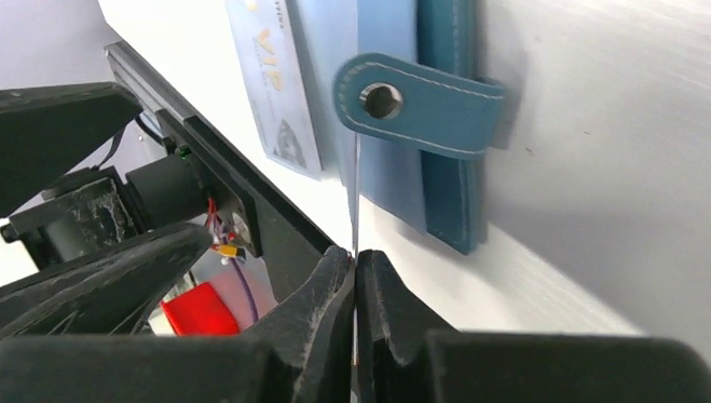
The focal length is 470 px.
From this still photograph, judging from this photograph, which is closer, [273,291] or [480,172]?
[480,172]

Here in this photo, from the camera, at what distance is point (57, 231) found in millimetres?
334

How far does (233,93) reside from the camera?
0.298 m

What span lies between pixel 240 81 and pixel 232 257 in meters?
0.275

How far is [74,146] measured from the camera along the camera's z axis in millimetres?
161

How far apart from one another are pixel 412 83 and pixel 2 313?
0.112m

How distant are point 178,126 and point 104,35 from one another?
261 millimetres

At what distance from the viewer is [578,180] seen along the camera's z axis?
0.394ft

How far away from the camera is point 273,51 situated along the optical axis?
196mm

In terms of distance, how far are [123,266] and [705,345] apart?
149 millimetres

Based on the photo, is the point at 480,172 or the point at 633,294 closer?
the point at 633,294

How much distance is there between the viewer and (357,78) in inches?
4.51

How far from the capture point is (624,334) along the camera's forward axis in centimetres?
12.9

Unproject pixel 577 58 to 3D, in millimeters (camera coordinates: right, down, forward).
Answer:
(51, -33, 106)

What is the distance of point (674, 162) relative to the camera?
9.8cm

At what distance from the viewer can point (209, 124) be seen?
407mm

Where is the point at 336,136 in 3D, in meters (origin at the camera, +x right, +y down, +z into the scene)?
(-0.008, -0.027, 0.194)

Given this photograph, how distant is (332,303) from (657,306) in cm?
8.5

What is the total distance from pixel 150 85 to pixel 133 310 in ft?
1.340

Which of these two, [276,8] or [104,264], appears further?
[276,8]

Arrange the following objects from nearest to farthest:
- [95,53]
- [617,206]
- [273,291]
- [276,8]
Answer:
[617,206] < [276,8] < [273,291] < [95,53]

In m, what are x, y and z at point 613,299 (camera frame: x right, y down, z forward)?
(0.072, 0.027, 0.127)

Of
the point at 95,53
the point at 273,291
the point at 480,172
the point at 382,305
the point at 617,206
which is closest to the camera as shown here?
the point at 382,305
